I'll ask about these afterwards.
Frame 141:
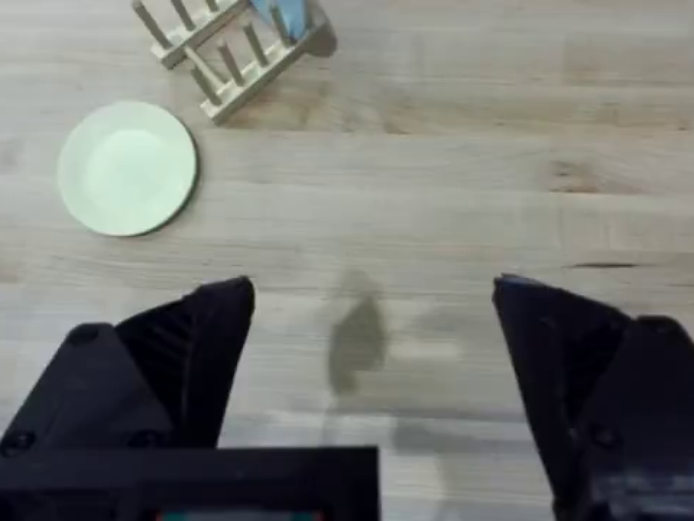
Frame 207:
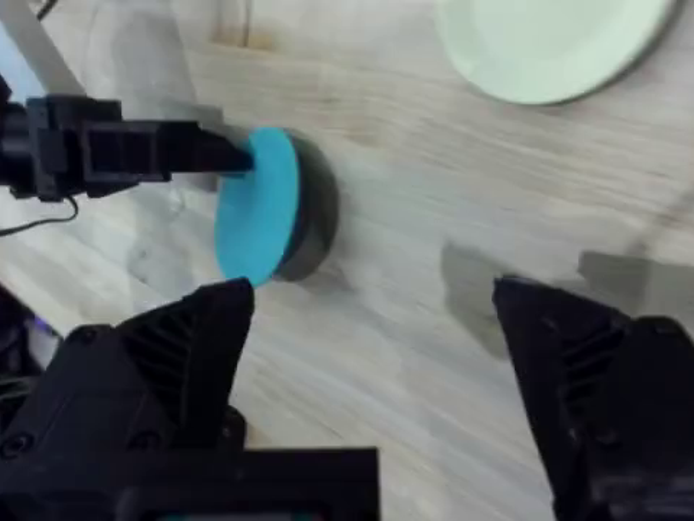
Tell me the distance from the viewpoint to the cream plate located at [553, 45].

247 millimeters.

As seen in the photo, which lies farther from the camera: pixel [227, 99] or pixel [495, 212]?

Pixel [227, 99].

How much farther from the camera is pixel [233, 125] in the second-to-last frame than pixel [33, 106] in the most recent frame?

127 millimeters.

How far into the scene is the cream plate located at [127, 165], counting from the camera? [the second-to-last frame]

446 millimeters.

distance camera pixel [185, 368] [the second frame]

151 millimeters.

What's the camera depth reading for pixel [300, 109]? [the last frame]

361 millimeters.

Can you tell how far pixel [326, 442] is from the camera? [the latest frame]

389 millimeters.

